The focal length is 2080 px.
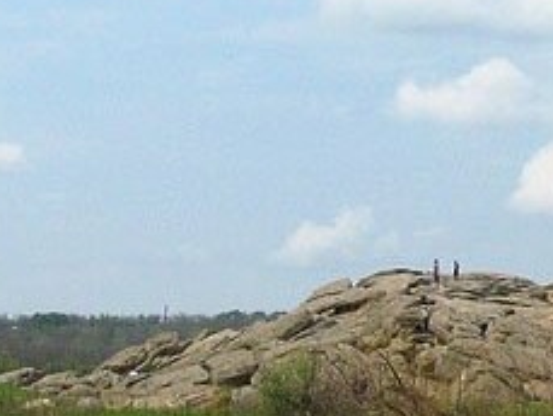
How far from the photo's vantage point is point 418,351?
3661 centimetres

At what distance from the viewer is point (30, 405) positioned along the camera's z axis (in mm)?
28843

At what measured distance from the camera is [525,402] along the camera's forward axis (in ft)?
86.8

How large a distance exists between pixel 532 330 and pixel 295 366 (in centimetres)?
1434

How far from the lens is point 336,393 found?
2591 centimetres

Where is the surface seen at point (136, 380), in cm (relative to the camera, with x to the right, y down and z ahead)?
(-276, 348, 4332)

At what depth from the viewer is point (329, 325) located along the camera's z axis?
43805mm

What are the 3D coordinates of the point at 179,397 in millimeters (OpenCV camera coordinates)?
(-1614, 3262, 36855)

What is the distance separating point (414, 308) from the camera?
42.0 metres

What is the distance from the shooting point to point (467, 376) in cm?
2900

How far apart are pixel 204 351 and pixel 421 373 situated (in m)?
16.9

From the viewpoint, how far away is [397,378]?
25.7 meters

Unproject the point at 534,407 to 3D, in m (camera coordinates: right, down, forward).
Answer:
(3.18, 2.49, 25.81)

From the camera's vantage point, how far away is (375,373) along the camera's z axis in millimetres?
26920

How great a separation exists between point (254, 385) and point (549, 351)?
9.58 m
